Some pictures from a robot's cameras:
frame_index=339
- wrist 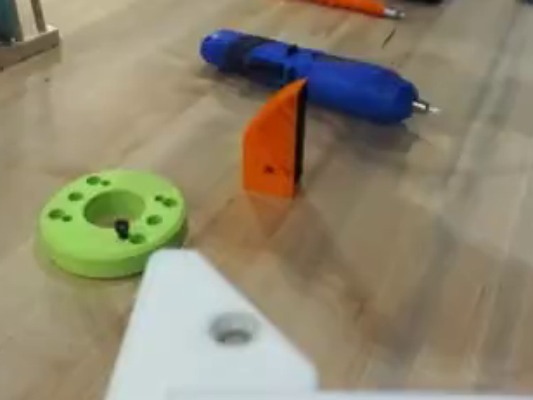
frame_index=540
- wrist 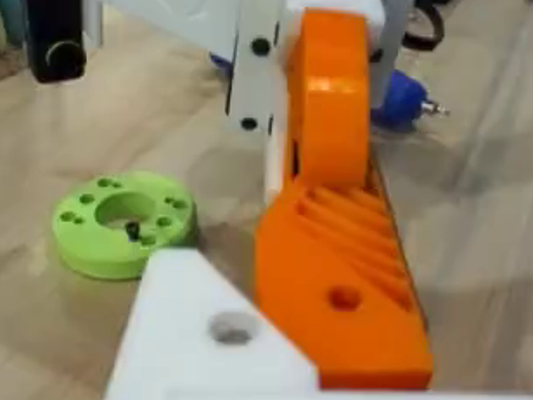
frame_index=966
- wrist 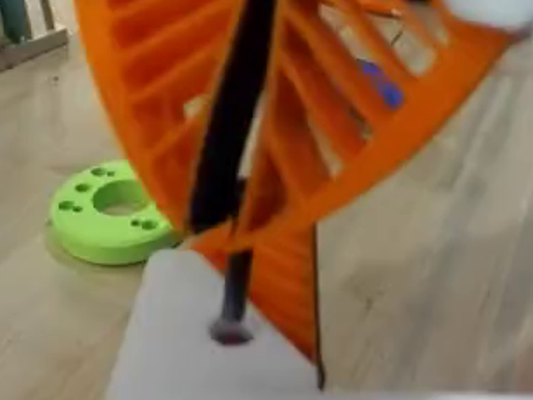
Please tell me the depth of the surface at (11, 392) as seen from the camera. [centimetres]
About 33 cm
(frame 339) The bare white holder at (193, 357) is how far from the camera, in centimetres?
About 12 cm
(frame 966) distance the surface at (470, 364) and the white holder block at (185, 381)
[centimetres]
About 28 cm
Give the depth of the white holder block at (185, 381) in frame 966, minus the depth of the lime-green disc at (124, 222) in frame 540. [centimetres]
-33 cm
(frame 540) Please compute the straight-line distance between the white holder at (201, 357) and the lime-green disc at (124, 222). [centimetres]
About 32 cm
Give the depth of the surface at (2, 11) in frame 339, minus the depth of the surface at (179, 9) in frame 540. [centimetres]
28 cm
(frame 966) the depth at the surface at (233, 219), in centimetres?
About 14 cm
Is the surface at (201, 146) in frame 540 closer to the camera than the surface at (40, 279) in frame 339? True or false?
False
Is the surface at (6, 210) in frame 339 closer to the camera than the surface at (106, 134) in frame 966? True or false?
True
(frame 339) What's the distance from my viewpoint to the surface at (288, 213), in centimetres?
About 44 cm
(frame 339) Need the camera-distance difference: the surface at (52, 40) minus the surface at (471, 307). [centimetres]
About 25 cm
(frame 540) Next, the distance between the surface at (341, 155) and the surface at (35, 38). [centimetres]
About 22 cm
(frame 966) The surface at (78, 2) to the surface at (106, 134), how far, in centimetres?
About 38 cm
